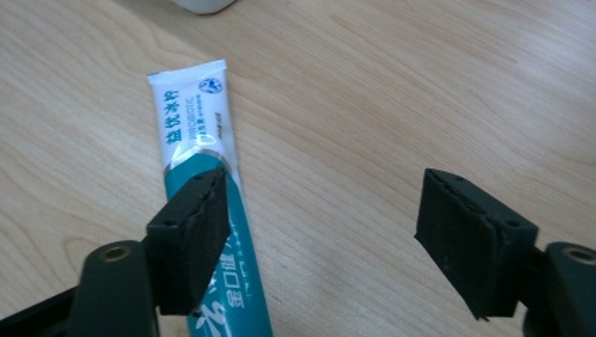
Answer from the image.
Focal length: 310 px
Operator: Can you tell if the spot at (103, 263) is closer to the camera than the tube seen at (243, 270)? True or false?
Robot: True.
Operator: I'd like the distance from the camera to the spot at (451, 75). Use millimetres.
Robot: It's 226 millimetres away.
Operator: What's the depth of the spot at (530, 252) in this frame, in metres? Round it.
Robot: Maybe 0.06 metres.
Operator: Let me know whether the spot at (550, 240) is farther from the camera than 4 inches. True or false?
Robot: True.
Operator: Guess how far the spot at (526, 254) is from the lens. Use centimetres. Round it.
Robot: I'd estimate 6 centimetres.
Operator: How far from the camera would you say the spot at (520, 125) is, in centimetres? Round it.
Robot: 21 centimetres.
